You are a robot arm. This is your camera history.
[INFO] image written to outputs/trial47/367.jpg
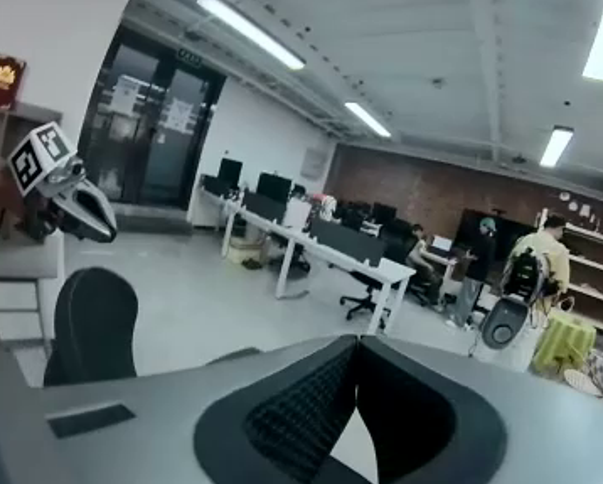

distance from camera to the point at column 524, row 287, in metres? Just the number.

1.49

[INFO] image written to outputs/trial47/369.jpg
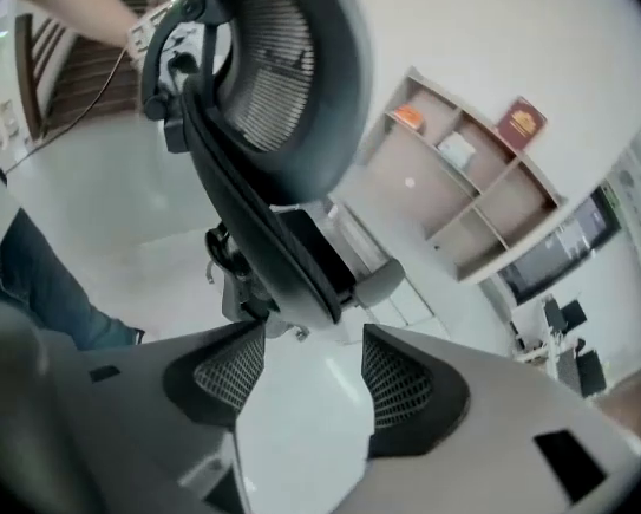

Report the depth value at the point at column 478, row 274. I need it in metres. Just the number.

0.72

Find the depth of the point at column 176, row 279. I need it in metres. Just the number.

0.81

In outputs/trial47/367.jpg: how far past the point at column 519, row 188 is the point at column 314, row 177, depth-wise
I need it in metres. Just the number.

2.34

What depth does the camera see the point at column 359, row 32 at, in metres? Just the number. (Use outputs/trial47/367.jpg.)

1.93

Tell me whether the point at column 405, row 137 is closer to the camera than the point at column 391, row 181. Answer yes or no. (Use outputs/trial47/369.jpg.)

yes

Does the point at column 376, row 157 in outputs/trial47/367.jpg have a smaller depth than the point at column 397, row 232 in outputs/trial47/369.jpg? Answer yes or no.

no

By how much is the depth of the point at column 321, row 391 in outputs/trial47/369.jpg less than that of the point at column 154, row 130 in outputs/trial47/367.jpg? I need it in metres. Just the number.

2.66

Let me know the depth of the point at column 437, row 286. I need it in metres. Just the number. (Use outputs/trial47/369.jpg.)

0.73

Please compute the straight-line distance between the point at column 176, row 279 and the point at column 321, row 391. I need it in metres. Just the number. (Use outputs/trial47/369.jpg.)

0.95

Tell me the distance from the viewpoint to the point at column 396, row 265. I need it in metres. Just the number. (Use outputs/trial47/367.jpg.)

2.43

